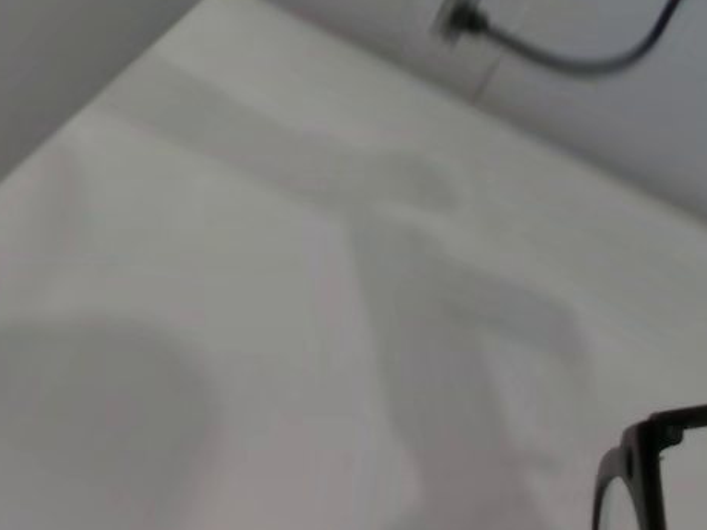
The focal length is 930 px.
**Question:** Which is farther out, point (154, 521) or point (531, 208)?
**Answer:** point (531, 208)

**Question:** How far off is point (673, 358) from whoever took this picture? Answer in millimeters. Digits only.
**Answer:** 578

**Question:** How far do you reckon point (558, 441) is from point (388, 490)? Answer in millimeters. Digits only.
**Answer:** 113

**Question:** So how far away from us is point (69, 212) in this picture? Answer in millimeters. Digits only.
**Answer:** 459

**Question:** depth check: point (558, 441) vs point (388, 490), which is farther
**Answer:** point (558, 441)

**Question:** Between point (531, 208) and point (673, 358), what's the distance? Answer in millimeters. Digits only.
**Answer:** 141

